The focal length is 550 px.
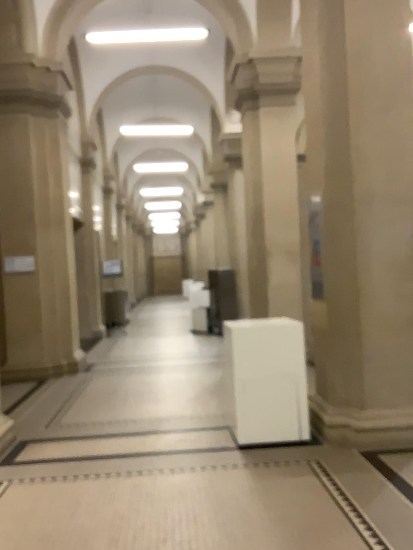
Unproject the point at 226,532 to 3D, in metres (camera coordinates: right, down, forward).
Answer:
(0.11, 1.44, 3.03)

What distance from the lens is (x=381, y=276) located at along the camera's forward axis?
14.7 ft

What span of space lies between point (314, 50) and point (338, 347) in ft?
8.23

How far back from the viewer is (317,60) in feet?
15.3

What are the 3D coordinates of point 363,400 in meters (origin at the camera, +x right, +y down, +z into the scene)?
(1.29, 1.04, 4.53)

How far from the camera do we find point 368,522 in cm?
309

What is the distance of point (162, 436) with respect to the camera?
4.79 meters

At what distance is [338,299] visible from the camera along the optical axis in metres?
4.54

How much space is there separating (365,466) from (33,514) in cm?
229

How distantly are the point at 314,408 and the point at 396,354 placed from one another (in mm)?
821

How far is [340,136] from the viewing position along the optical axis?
4540 mm

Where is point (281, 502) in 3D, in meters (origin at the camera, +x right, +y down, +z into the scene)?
(0.47, 1.42, 3.39)

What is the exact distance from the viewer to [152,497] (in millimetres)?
3546

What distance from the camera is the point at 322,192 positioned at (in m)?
4.59

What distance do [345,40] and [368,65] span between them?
0.97ft

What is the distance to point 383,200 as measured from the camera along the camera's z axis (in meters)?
4.47

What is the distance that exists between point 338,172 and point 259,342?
60.4 inches

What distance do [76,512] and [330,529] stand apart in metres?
1.53
